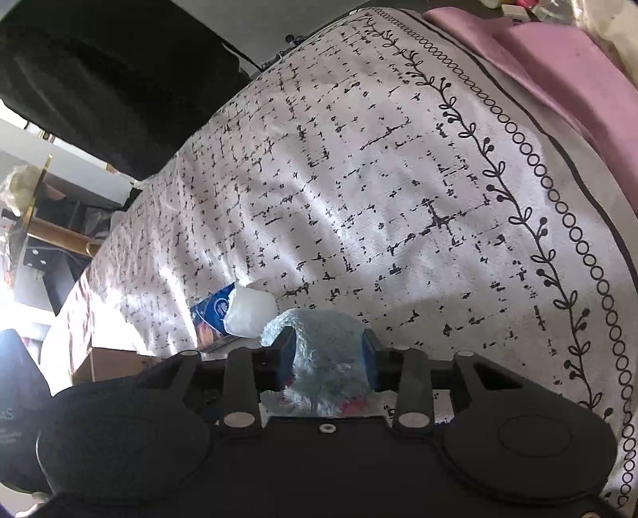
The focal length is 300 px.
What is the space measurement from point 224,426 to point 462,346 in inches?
6.53

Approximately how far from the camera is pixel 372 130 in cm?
25.6

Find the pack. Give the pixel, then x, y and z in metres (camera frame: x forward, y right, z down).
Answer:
[211,311], at (0.285, -0.118, 0.049)

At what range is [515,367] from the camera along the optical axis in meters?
0.150

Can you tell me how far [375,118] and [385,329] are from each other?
0.191 m

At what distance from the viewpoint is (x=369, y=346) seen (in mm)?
111

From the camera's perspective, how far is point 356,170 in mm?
256

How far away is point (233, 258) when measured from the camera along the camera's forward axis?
320 millimetres

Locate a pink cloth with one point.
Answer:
[577,67]

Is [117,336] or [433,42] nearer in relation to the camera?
[433,42]

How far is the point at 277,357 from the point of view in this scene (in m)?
0.098

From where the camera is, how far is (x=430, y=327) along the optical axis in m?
0.194

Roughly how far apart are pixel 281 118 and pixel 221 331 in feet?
0.836

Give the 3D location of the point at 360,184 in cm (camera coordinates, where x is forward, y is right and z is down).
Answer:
(25.1, 2.9, -6.8)

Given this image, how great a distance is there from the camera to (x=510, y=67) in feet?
0.649

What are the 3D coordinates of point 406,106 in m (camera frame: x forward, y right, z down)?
(0.238, 0.073, -0.143)

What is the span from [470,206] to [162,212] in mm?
460

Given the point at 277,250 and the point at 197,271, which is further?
the point at 197,271

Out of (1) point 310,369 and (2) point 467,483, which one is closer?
(2) point 467,483
